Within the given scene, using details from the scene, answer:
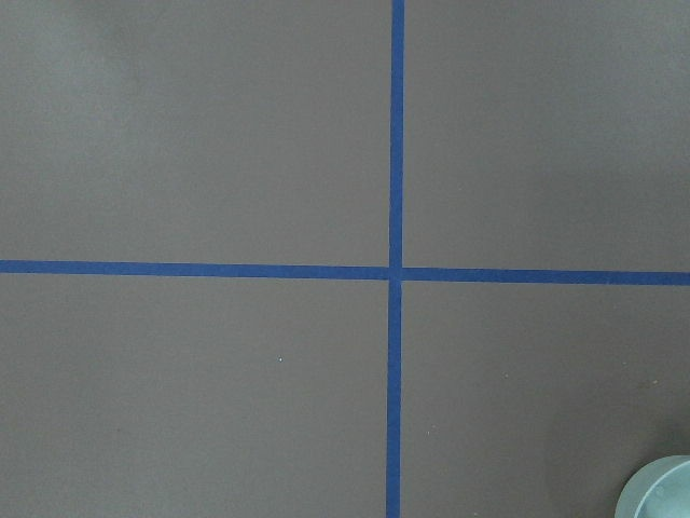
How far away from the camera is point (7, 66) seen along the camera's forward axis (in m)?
0.412

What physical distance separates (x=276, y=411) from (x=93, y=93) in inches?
11.59

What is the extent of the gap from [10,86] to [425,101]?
1.116ft

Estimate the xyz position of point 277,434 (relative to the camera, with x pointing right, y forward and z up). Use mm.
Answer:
(-50, 370, -128)

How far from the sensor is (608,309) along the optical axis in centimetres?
37.2

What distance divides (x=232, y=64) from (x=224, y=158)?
0.079 m

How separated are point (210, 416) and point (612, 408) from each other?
295 millimetres

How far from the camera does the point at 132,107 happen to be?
15.92 inches

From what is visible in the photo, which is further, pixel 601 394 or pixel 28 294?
pixel 28 294

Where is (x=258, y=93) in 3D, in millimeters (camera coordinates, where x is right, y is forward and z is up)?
(-70, 401, 135)

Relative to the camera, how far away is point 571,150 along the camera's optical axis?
38.8cm

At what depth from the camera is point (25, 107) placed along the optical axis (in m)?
0.408

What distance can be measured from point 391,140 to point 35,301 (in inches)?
12.01

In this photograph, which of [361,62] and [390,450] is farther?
[361,62]

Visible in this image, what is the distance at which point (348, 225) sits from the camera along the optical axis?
386mm

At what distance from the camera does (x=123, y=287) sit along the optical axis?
1.270 feet

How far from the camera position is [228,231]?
0.389 metres

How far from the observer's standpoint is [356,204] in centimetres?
38.8

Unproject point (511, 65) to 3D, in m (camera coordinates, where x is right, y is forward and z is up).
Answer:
(0.132, 0.397, 0.156)

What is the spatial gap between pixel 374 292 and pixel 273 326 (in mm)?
81
